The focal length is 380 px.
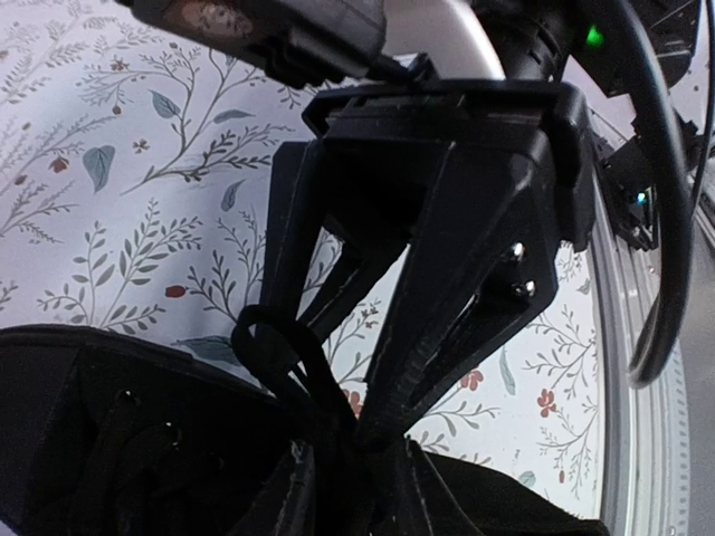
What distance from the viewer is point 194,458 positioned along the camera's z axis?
99 mm

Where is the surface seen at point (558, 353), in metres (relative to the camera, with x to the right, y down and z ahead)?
(0.139, 0.062, 0.229)

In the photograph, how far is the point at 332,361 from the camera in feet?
0.567

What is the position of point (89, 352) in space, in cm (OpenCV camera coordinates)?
(-8.6, 2.9, 10.2)

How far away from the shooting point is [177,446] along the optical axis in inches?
3.88

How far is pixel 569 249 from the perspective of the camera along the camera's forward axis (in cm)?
29.1

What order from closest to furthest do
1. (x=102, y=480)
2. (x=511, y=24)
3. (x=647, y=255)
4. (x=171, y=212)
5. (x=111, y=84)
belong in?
1. (x=102, y=480)
2. (x=511, y=24)
3. (x=171, y=212)
4. (x=111, y=84)
5. (x=647, y=255)

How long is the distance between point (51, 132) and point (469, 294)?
0.778 feet

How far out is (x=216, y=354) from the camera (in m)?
0.154

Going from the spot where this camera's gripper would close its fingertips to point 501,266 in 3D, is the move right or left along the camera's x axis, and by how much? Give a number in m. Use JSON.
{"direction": "right", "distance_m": 0.040}

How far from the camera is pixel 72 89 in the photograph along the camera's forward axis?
18.5 centimetres

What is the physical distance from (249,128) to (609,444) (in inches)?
12.94

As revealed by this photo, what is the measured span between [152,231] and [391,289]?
127 millimetres

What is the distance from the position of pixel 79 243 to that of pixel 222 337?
3.35 inches

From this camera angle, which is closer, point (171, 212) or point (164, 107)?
point (171, 212)

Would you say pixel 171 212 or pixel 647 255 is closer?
pixel 171 212

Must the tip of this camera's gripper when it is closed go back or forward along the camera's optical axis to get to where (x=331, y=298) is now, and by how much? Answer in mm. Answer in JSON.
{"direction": "forward", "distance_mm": 47}

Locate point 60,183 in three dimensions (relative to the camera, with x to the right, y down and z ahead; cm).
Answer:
(-15.5, -4.2, 15.8)

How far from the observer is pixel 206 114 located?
0.704 feet

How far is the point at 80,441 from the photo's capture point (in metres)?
0.083

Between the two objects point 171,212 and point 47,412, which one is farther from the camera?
point 171,212

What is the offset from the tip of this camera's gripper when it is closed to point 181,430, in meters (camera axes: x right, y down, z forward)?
(-0.055, 0.001, 0.010)

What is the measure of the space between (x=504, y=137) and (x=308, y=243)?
0.226ft

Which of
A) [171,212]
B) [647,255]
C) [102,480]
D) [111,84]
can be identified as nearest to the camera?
[102,480]

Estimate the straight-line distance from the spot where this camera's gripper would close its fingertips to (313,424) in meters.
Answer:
0.025

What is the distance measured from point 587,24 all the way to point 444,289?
0.160m

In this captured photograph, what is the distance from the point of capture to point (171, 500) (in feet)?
0.278
